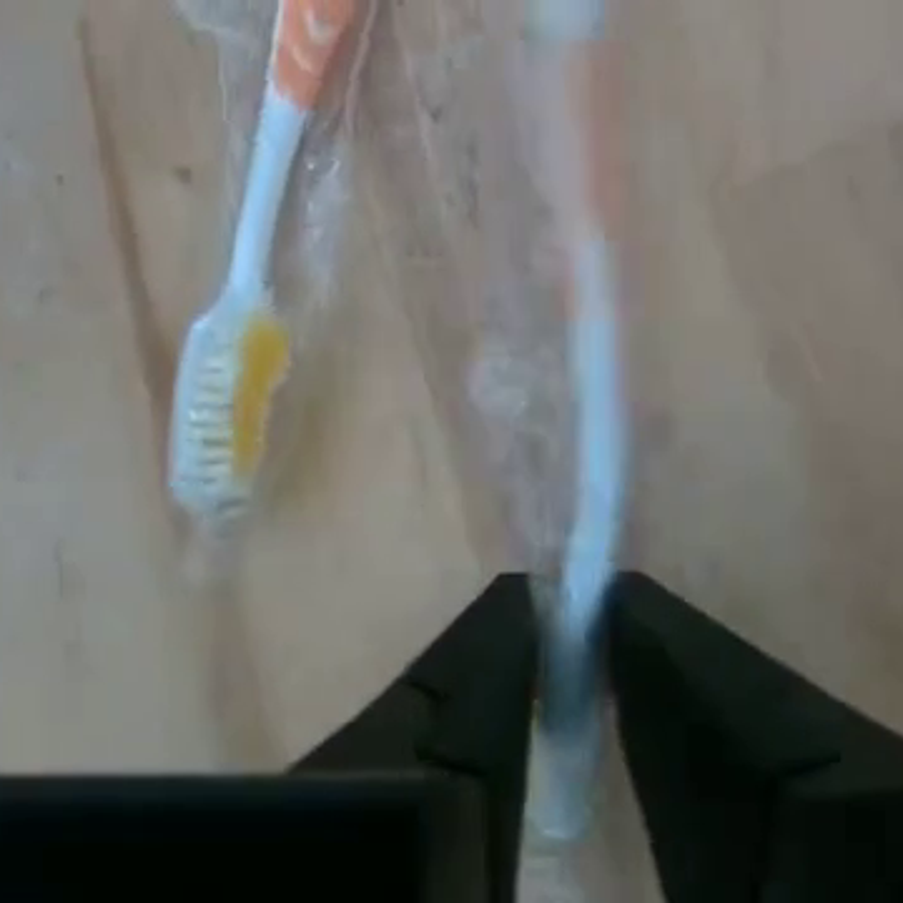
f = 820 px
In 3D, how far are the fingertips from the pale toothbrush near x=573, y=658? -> 0.4in
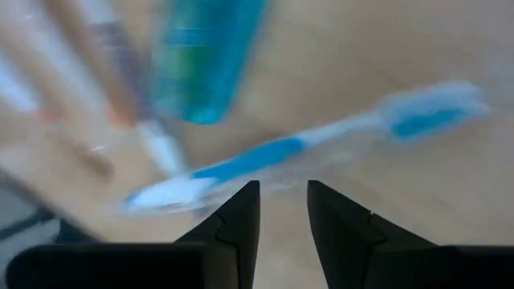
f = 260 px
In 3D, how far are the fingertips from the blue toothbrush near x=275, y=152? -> 1.1in
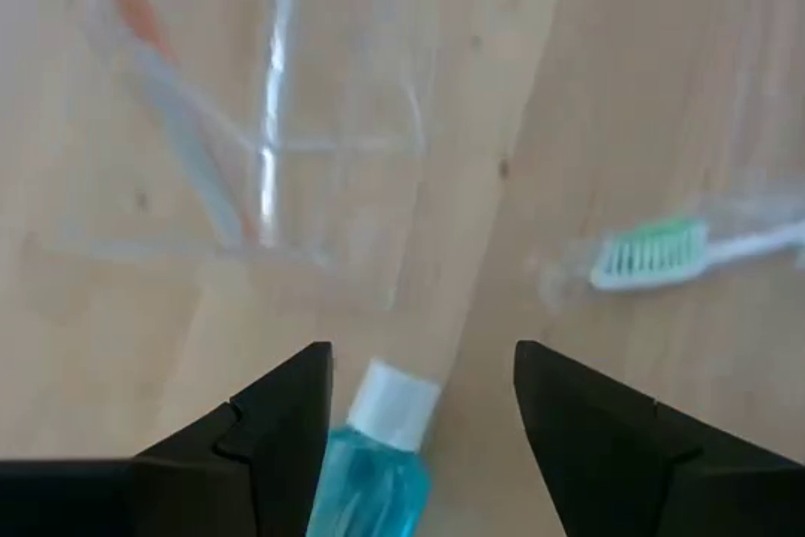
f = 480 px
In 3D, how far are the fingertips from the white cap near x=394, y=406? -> 1.8in
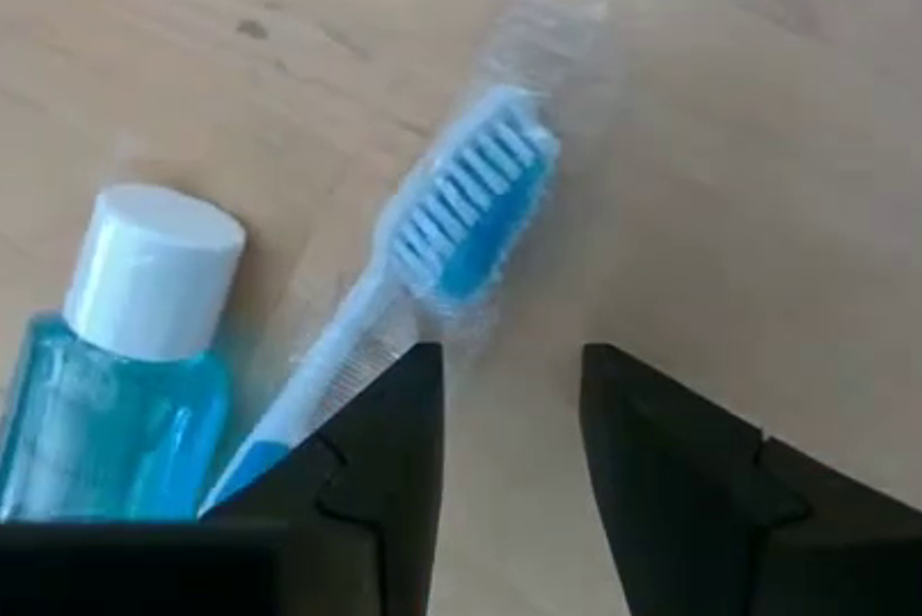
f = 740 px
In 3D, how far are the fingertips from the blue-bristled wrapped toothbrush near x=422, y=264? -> 0.8in
